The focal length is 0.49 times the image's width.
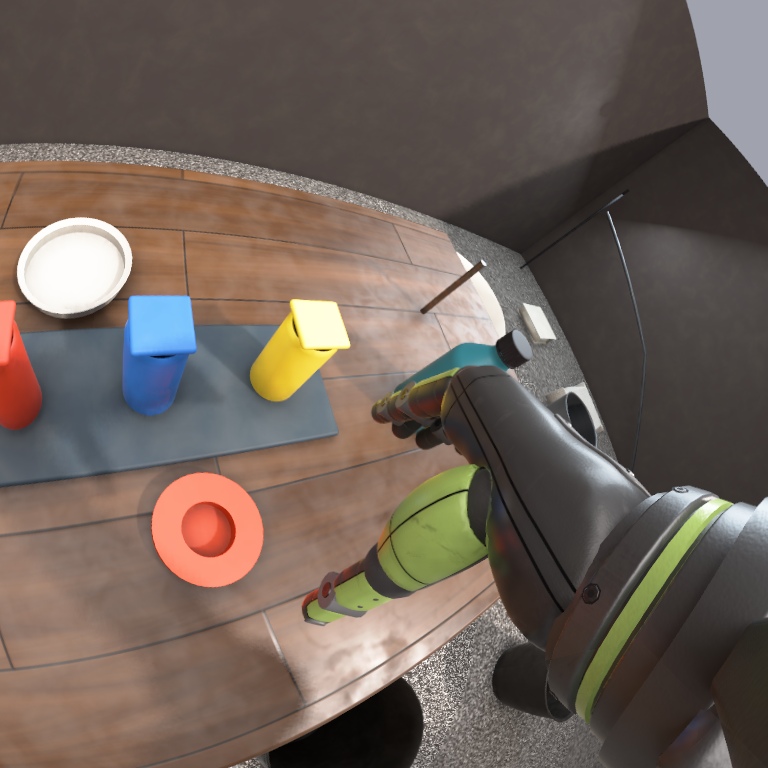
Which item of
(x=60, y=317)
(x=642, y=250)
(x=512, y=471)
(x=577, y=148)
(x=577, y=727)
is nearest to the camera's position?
(x=512, y=471)

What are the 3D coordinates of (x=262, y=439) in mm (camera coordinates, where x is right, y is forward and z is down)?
(-109, 320, 50)

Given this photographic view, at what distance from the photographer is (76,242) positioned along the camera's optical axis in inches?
10.62

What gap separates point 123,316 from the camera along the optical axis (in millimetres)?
285

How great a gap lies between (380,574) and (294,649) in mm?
230

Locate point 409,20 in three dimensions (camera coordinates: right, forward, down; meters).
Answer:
(0.114, 1.104, -1.631)

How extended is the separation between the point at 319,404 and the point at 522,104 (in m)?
2.389

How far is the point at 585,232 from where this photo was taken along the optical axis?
3.082 meters

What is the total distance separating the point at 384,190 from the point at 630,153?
2290 millimetres

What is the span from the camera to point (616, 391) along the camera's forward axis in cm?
303.1

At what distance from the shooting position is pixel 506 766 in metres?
1.004

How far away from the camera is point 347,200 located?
6.713 ft

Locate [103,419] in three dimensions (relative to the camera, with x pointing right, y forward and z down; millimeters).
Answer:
(-222, 236, 28)

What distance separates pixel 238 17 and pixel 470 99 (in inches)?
52.07

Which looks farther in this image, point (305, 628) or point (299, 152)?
point (299, 152)

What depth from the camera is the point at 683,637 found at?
32mm

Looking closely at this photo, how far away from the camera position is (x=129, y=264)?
286 millimetres

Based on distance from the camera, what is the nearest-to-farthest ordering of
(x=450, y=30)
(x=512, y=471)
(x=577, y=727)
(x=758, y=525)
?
(x=758, y=525)
(x=512, y=471)
(x=450, y=30)
(x=577, y=727)

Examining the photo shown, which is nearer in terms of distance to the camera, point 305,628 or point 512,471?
point 512,471

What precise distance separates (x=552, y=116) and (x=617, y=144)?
35.14 inches

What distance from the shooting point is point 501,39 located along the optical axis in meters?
1.261

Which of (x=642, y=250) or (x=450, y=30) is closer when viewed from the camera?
(x=450, y=30)

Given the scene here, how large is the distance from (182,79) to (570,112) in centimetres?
232.6
